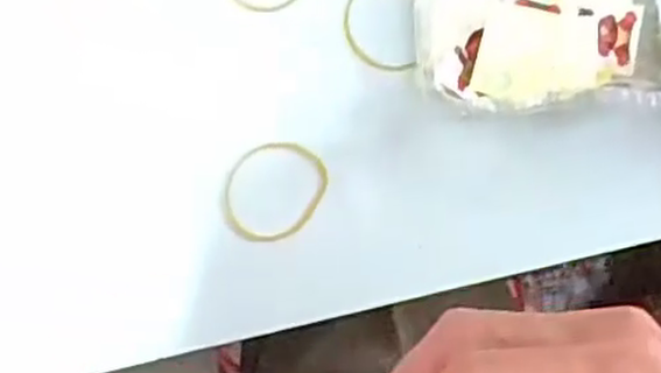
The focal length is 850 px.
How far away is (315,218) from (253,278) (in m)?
0.038

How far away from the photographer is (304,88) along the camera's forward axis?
0.385 metres

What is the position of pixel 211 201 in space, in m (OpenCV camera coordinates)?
(-0.052, 0.006, 0.369)

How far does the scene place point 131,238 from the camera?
373 mm

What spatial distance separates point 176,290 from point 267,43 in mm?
118

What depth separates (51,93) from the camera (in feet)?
1.232

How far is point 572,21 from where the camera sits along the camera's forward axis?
0.377 meters

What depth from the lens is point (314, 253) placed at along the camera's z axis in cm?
38.2

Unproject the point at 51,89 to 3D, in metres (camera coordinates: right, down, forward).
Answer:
(-0.126, -0.044, 0.376)

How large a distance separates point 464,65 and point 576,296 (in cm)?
78.0

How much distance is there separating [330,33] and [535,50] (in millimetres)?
89

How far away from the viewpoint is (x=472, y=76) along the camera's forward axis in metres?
0.373

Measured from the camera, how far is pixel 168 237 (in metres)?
0.371

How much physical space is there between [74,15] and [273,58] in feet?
0.301

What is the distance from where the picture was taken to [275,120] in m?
0.381

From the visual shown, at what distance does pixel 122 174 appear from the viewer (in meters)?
0.376

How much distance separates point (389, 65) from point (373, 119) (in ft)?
0.081

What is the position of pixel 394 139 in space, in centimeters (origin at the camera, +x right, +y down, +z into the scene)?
(2.9, -2.1, 39.2)
